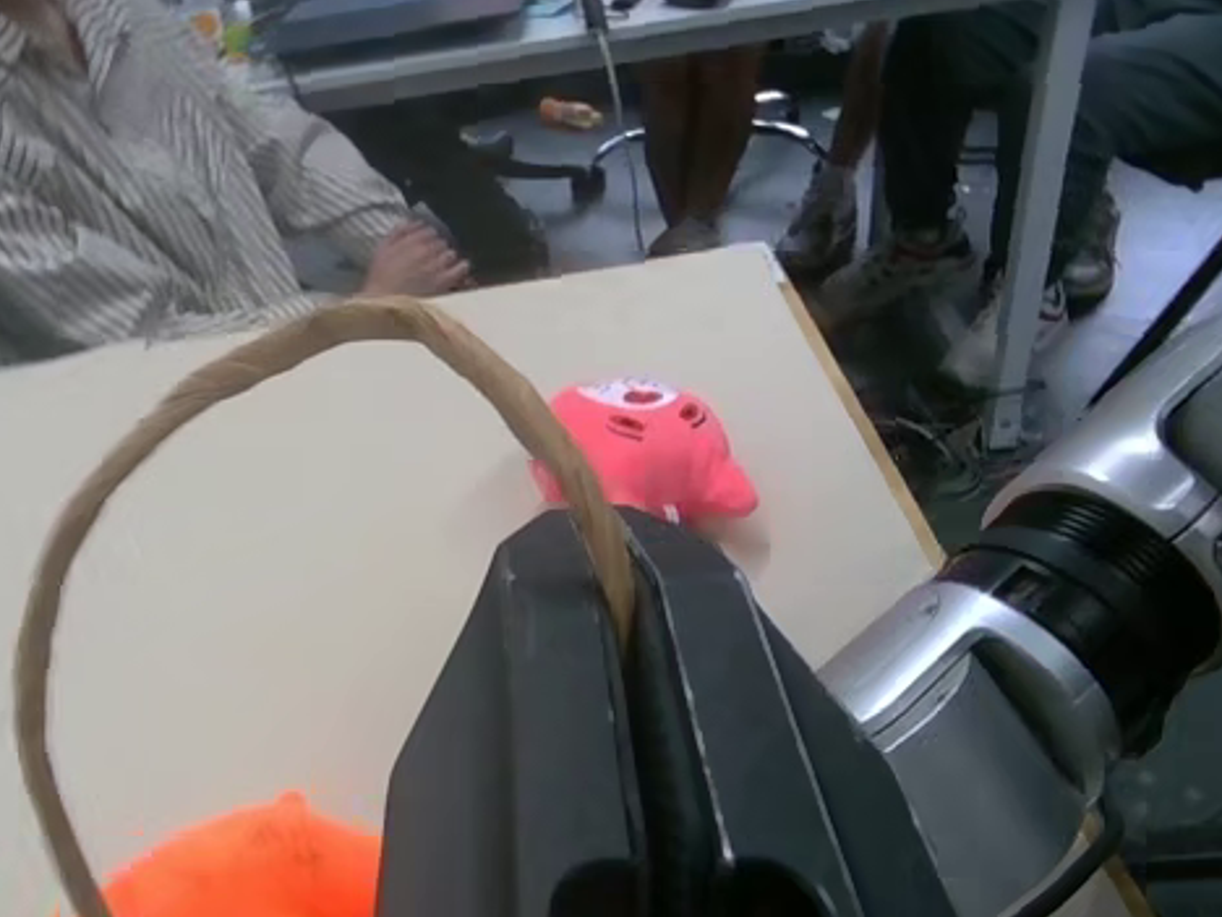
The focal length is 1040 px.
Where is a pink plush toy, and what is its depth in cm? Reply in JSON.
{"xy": [654, 445], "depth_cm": 44.0}
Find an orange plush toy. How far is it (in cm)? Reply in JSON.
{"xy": [244, 915], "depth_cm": 30.0}
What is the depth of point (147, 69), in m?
1.00
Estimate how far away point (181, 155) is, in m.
1.03
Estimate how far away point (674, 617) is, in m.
0.07
